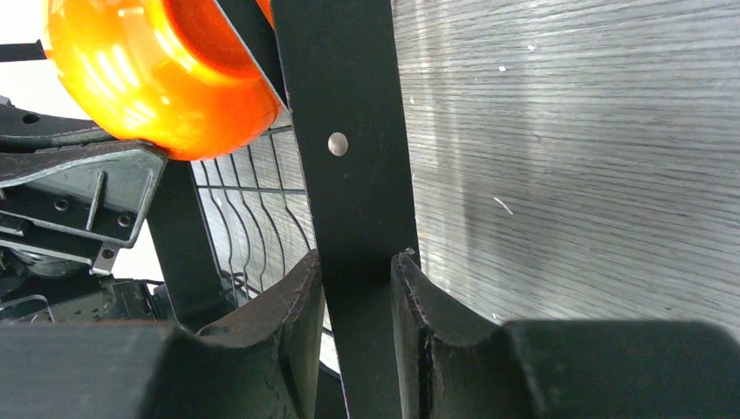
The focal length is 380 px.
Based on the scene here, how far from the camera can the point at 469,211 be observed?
0.528ft

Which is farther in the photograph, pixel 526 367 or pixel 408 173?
pixel 408 173

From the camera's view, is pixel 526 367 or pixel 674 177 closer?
pixel 526 367

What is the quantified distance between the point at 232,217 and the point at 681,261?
1.150 feet

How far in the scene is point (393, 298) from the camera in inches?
4.41

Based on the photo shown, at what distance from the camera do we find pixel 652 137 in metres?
0.106

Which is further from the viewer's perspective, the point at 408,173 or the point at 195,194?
the point at 195,194

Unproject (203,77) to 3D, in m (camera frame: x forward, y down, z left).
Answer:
(0.148, -0.054, 0.064)

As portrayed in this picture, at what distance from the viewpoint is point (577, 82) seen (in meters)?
0.116

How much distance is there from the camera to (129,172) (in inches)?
7.40

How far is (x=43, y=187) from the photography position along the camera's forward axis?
0.643ft

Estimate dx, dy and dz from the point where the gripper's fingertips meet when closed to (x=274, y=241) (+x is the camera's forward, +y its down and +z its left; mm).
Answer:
(174, 5, 75)

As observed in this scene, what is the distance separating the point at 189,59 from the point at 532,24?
0.407 ft

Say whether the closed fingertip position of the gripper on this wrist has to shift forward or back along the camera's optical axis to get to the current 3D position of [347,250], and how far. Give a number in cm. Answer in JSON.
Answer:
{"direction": "back", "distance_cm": 1.9}

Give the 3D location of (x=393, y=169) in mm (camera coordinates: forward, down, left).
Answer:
(129, -15, -10)

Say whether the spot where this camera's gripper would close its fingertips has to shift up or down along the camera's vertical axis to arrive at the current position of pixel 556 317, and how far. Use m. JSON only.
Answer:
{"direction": "down", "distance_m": 0.021}

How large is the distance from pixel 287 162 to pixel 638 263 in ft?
0.706

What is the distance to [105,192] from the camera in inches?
7.90

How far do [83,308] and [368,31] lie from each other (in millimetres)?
331

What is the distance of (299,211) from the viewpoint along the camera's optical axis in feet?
0.905

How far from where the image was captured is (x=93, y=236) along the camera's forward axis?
20.8cm

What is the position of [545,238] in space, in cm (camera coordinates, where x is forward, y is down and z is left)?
(13.8, 0.9, -6.6)

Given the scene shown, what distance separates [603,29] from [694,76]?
0.027m

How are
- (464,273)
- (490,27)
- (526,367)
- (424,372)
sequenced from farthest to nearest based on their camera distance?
1. (464,273)
2. (490,27)
3. (424,372)
4. (526,367)

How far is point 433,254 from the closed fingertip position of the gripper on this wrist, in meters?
0.050

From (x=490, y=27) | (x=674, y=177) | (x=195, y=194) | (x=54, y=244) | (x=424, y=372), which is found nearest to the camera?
(x=424, y=372)

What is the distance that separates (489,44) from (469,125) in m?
0.030
